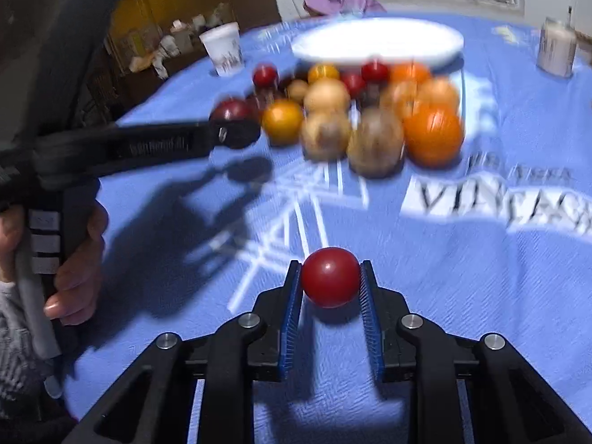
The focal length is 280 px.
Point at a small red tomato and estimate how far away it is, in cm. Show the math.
Location: (330, 270)
Edge pixels: (300, 277), (360, 277)
Apparent size = 360 - 300 = 60 px
Real size ~ 2.5 cm
Depth = focal length * real size / apparent size = 280 * 2.5 / 60 = 11.7 cm
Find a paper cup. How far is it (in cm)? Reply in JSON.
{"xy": [221, 41], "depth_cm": 38.8}
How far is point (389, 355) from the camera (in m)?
0.065
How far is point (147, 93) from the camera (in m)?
1.332
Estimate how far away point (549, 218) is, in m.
0.135
